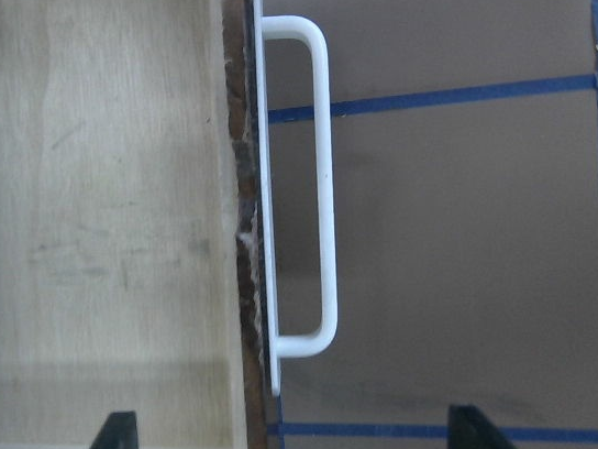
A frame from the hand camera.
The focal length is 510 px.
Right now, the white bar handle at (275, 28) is 6.9 in from the gripper tips.
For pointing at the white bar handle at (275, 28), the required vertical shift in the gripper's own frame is up.
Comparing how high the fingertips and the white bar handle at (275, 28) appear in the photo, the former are lower.
